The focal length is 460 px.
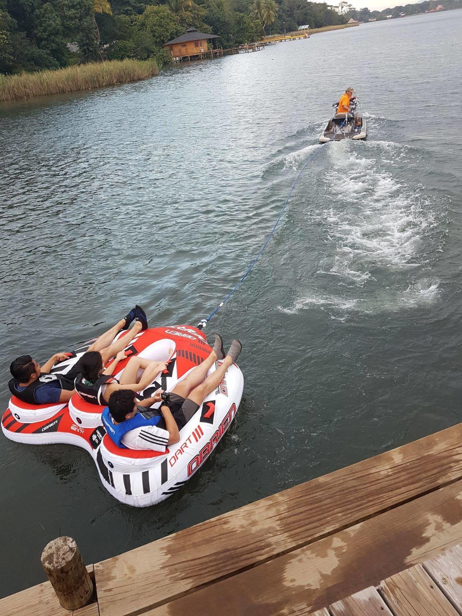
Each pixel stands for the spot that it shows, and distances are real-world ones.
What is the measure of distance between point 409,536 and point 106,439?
329cm

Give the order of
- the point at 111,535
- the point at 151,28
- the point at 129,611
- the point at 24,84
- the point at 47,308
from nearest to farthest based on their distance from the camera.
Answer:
the point at 129,611
the point at 111,535
the point at 47,308
the point at 24,84
the point at 151,28

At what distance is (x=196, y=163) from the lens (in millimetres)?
17328

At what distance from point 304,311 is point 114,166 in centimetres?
1308

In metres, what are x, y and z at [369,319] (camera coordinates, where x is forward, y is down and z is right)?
(7.30, 0.18, 2.19)

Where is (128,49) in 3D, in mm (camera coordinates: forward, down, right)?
(56250, -31505, -12431)

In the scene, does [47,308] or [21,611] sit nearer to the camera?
[21,611]

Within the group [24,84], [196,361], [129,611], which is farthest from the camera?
[24,84]

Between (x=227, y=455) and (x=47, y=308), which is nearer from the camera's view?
(x=227, y=455)

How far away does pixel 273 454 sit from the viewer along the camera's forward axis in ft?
17.8

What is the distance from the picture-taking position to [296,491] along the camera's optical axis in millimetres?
3174

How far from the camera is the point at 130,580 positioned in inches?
110

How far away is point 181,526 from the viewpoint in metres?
4.82

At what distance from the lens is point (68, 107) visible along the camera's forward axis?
103 feet

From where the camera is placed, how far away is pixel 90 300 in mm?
9227

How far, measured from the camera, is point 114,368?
5.91 meters

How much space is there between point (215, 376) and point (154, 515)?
66.4 inches

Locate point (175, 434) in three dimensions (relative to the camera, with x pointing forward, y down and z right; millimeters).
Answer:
(4922, 1343, -588)

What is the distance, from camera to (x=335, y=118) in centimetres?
1727

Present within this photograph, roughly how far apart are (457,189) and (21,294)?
1050cm

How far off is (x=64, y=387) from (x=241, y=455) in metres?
2.45

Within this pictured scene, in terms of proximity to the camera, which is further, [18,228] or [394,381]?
[18,228]

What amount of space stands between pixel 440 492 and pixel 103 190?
1473cm
